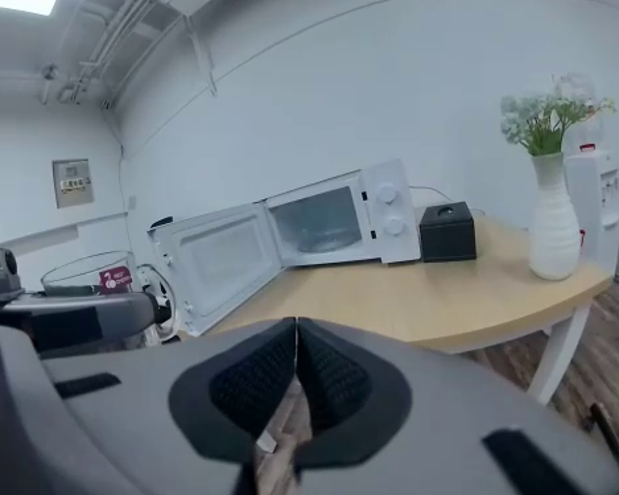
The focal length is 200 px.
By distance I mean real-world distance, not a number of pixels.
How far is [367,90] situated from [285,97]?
0.558m

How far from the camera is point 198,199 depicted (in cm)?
161.3

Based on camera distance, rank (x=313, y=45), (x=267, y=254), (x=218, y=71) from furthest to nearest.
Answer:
(x=218, y=71) > (x=313, y=45) > (x=267, y=254)

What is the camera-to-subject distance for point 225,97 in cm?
126.4

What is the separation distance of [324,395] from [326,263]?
0.547 meters

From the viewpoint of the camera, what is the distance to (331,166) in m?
1.200

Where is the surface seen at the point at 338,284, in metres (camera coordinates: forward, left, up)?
(0.501, -0.073, -0.093)

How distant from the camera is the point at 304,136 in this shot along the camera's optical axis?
119.0cm

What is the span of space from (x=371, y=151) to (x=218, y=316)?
116.3 centimetres

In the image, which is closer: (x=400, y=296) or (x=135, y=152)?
(x=400, y=296)

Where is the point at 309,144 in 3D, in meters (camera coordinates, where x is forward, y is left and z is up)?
(1.196, -0.006, 0.672)

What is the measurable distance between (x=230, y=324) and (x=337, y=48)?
1.613 meters

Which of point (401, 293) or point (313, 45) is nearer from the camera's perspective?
point (401, 293)

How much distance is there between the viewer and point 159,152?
5.404 ft

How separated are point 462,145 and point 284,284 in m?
1.247

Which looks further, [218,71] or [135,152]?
[135,152]

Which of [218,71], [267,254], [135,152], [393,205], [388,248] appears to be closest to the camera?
[393,205]

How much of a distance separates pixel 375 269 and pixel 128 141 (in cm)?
317.7

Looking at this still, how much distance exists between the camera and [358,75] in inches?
38.17

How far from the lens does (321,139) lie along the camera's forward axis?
45.89 inches

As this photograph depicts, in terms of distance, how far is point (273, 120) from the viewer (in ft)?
3.984

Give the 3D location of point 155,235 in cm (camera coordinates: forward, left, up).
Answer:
(33.4, 30.8, 1.7)

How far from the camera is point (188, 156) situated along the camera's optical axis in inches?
60.21
